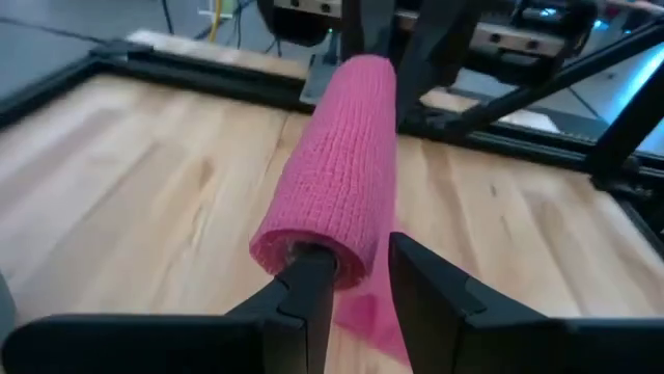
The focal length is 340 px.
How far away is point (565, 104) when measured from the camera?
9.901 feet

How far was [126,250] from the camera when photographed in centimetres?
26.9

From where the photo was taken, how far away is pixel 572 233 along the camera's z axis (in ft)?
1.251

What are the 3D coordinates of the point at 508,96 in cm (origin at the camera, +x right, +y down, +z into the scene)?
(22.6, -12.2, 43.4)

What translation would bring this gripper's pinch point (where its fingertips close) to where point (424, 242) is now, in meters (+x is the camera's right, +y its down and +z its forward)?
(0.078, 0.032, 0.221)

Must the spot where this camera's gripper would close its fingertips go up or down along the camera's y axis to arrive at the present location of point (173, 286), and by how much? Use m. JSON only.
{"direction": "down", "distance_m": 0.054}

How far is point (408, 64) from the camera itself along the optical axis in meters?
0.160

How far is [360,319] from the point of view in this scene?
257 mm

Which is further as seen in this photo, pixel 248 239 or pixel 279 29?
pixel 248 239

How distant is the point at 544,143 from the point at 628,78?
4685 mm

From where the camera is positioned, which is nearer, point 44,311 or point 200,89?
point 44,311

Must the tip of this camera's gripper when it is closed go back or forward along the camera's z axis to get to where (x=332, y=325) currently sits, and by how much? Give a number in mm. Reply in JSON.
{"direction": "forward", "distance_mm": 142}

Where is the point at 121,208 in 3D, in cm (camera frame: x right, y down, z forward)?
(-19.1, 1.6, 29.9)

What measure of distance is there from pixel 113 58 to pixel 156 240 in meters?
0.334

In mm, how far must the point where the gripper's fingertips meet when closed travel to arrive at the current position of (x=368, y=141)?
36

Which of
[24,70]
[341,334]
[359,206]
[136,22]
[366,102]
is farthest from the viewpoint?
[136,22]

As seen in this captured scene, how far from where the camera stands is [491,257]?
13.04 inches

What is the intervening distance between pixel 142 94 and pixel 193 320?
1.640ft

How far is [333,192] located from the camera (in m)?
0.096

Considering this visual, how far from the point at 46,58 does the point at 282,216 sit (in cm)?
301.6

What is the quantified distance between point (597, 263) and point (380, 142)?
1.180 feet

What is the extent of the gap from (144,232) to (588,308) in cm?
40.1

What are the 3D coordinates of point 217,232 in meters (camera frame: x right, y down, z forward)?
(-0.104, 0.037, 0.298)

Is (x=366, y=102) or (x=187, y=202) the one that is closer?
(x=366, y=102)

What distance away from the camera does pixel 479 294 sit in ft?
0.214

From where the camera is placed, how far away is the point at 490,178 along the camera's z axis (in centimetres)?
43.7

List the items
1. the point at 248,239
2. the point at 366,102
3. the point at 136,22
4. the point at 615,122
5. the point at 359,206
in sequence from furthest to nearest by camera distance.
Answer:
the point at 136,22
the point at 615,122
the point at 248,239
the point at 366,102
the point at 359,206
